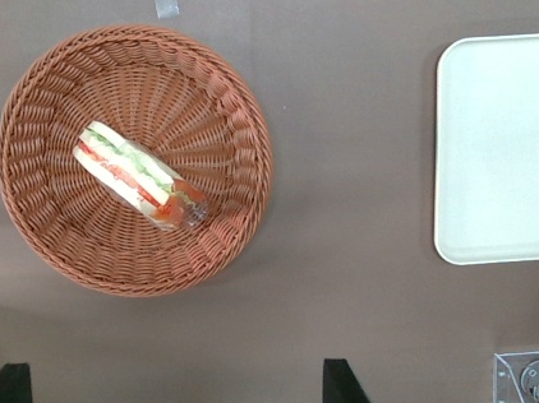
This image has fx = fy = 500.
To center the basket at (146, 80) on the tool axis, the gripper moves 5.8 centimetres to the left and 10.4 centimetres up.
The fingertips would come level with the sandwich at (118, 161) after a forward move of 34.4 centimetres.
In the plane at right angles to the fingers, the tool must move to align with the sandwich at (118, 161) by 7.9 centimetres to the left and 2.2 centimetres up.
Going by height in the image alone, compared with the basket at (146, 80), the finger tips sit lower.
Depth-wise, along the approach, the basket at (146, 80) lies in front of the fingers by 41.4 centimetres.
